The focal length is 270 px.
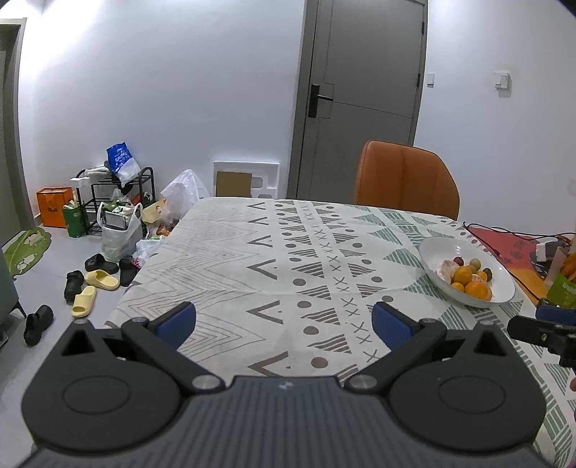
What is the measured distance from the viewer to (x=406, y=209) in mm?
968

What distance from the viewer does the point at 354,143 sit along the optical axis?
69.28 inches

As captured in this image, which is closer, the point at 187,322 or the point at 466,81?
the point at 187,322

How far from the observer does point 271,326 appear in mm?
306

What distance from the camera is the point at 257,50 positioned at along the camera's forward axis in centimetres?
142.8

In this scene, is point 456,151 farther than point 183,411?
Yes

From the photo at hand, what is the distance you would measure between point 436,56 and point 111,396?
6.816ft

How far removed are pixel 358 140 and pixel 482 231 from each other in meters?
1.286

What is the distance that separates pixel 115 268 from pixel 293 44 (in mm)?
1854

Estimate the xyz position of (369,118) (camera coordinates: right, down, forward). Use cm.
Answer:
(58.9, -85.5, 167.4)

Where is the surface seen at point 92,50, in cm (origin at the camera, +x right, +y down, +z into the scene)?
(-147.3, -145.1, 123.7)

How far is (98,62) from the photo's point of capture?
4.258 feet

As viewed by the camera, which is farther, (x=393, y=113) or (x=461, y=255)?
(x=393, y=113)

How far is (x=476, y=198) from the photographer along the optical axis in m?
1.123

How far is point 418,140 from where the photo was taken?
168.9 cm

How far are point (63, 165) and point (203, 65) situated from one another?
4.817ft

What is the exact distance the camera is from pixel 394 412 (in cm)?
4.7

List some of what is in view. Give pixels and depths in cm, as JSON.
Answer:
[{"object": "bowl", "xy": [504, 288], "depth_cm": 36.0}]
